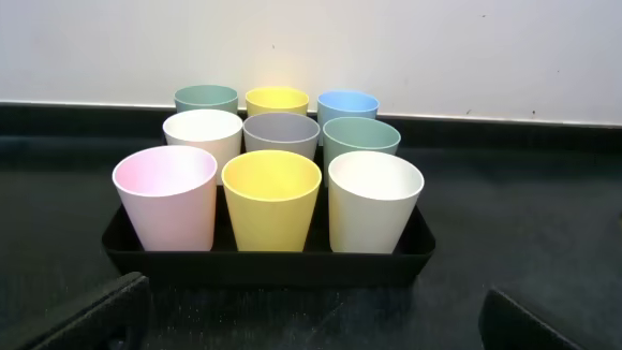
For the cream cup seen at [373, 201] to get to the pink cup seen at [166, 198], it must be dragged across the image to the left.
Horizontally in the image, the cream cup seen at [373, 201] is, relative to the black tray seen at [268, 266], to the right.
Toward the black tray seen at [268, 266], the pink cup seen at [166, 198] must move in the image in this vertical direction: down.
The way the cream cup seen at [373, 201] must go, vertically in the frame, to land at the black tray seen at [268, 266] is down.
